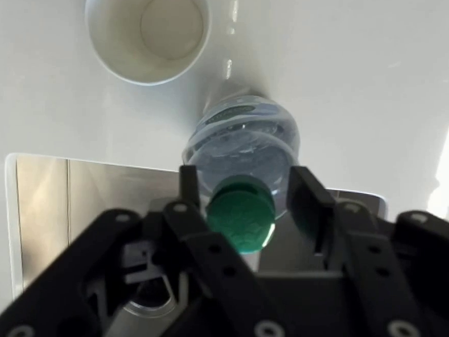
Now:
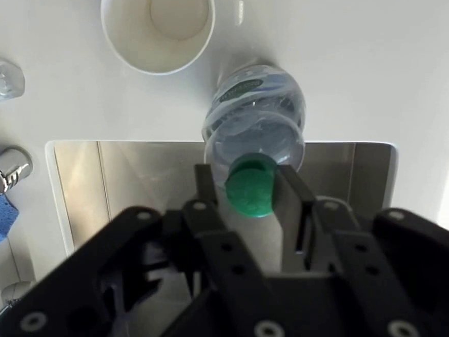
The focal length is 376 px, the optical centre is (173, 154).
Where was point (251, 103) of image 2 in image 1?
[241, 126]
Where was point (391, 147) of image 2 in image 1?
[379, 198]
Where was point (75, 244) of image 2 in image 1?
[25, 277]
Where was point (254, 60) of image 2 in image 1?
[245, 90]
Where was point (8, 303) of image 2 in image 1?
out of view
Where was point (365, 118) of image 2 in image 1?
[356, 166]
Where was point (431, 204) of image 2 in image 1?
hidden
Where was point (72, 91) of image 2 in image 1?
[44, 100]
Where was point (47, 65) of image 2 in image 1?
[22, 69]
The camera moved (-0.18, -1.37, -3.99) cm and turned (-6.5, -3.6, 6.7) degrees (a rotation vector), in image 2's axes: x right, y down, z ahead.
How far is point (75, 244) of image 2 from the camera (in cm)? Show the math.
Same point in image 1: (25, 277)
Lens distortion: small
Without the rotation = (25, 277) rotated by (6.5, 3.6, -6.7) degrees = (68, 243)
Disparity in x = 68 - 75 = -7 px, too small to triangulate
Estimated depth ≈ 56.7 cm
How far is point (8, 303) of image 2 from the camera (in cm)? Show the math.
Same point in image 1: out of view, so can't triangulate
Estimated depth ≈ 48.8 cm
